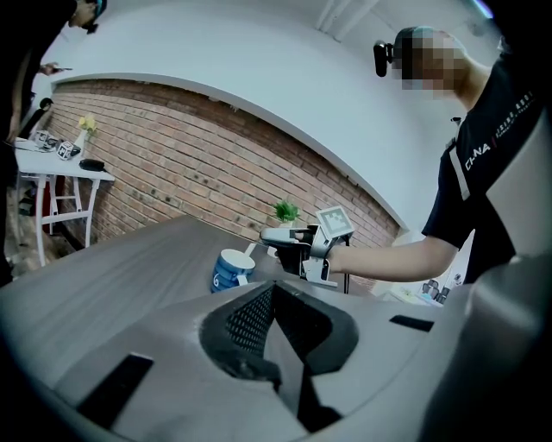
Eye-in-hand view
Check: the white straw @ (249, 250) nearer than 40 centimeters to camera?
Yes
Check: the cup @ (230, 269) nearer than 54 centimeters to camera?
Yes
Check: pixel (355, 278) nearer than 70 centimeters to camera?
No
Check: pixel (222, 136) nearer than 100 centimeters to camera?
Yes
